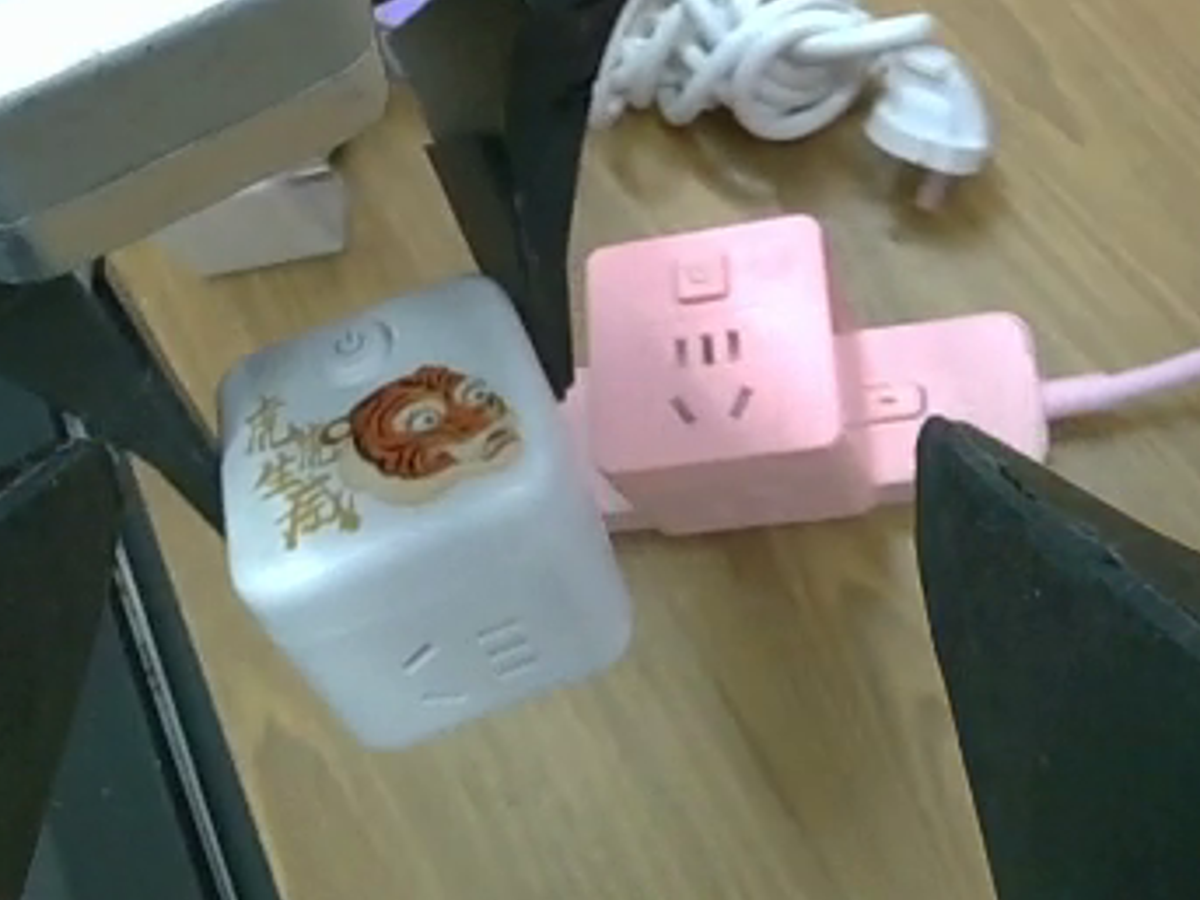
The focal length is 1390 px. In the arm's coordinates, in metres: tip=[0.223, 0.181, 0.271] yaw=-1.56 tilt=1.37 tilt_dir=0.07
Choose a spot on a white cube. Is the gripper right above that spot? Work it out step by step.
White cube: pixel (418, 541)
Going straight down, the gripper lands at: (827, 782)
Error right in the image ≈ -0.038 m
Error up in the image ≈ 0.013 m
Image right, in the arm's axes = (cos(yaw), sin(yaw)) = (cos(-1.56), sin(-1.56)) = (0.011, -1.000)
Image up, in the arm's axes = (-sin(yaw), cos(yaw)) = (1.000, 0.011)
Move = error right * image right + error up * image up = -0.038 * (0.011, -1.000) + 0.013 * (1.000, 0.011) = (0.013, 0.038) m
New position = tip + move = (0.223, 0.181) + (0.013, 0.038) = (0.236, 0.219) m
Distance to move = sqrt(0.013^2 + 0.038^2) = 0.040 m
Lined up (within 0.02 m)? 0.040 >= 0.02, so no
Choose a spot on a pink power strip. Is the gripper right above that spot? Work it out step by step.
Pink power strip: pixel (736, 407)
Going straight down, the gripper lands at: (827, 782)
Error right in the image ≈ -0.002 m
Error up in the image ≈ 0.071 m
Image right, in the arm's axes = (cos(yaw), sin(yaw)) = (cos(-1.56), sin(-1.56)) = (0.011, -1.000)
Image up, in the arm's axes = (-sin(yaw), cos(yaw)) = (1.000, 0.011)
Move = error right * image right + error up * image up = -0.002 * (0.011, -1.000) + 0.071 * (1.000, 0.011) = (0.071, 0.003) m
New position = tip + move = (0.223, 0.181) + (0.071, 0.003) = (0.294, 0.184) m
Distance to move = sqrt(0.071^2 + 0.003^2) = 0.071 m
Lined up (within 0.02 m)? 0.071 >= 0.02, so no
